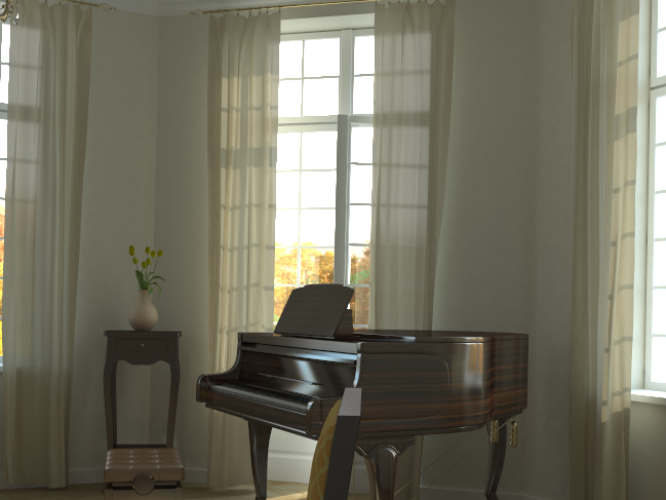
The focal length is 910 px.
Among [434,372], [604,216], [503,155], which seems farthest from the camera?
[503,155]

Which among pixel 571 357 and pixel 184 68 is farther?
pixel 184 68

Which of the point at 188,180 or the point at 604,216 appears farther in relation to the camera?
the point at 188,180

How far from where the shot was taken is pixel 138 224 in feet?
22.5

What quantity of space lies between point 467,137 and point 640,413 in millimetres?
2209

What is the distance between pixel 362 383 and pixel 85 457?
3.34 metres

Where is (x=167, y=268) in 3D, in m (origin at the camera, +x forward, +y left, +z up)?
(6.87, 1.24, -0.14)

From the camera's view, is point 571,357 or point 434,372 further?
point 571,357

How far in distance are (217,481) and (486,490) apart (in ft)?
6.51

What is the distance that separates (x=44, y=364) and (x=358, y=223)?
2408 mm

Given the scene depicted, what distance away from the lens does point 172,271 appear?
6.85 m

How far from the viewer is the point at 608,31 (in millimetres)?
5261

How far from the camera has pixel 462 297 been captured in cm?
618

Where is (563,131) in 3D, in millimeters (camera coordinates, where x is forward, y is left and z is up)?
(5843, -1478, 753)

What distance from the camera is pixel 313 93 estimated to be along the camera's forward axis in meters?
6.95

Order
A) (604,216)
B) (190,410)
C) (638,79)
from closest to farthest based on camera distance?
(604,216) → (638,79) → (190,410)

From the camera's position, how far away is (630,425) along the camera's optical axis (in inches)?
204

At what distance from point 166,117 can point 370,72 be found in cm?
157

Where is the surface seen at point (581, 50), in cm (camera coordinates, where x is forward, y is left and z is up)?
(546, -148, 118)

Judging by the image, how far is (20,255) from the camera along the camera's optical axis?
636 cm

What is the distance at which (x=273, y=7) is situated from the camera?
6556 millimetres

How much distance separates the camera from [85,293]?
6663mm

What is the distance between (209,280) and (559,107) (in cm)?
269
